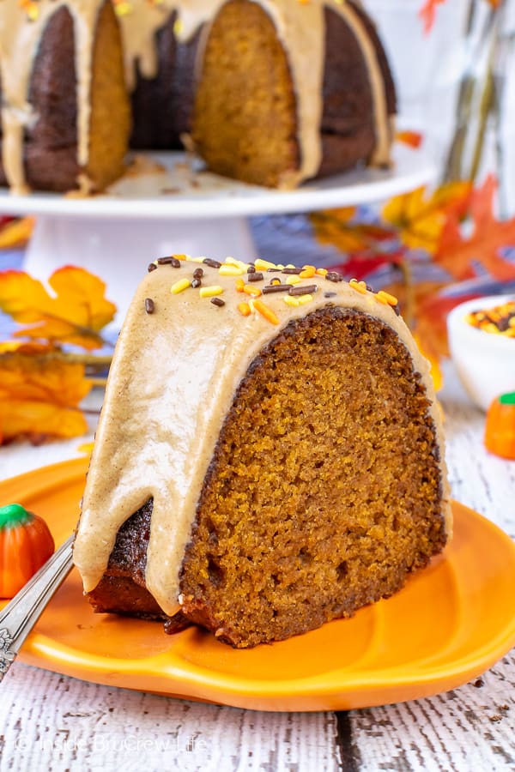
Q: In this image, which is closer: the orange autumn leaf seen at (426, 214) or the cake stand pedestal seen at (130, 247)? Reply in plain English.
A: The cake stand pedestal, by the look of it.
